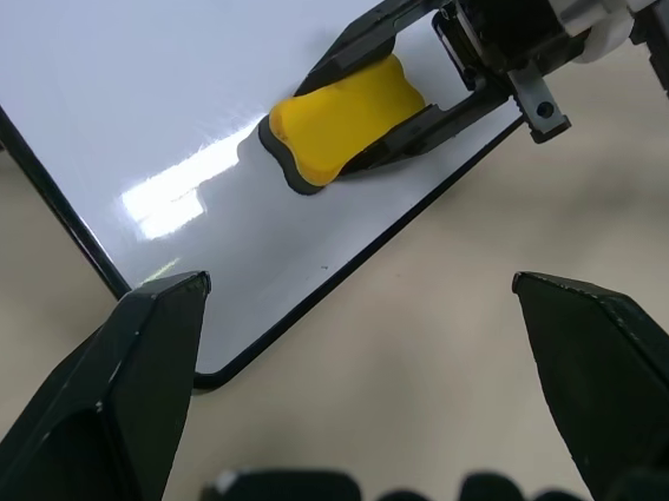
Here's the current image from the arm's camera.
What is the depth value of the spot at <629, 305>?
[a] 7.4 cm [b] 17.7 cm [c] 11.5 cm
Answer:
a
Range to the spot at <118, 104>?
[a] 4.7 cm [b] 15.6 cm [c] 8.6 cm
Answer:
b
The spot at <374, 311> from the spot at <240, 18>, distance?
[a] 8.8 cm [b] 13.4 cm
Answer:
b
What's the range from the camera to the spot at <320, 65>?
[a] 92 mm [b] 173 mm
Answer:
b
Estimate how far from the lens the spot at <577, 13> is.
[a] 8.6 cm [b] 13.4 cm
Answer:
b
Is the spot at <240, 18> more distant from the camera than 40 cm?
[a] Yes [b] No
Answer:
b
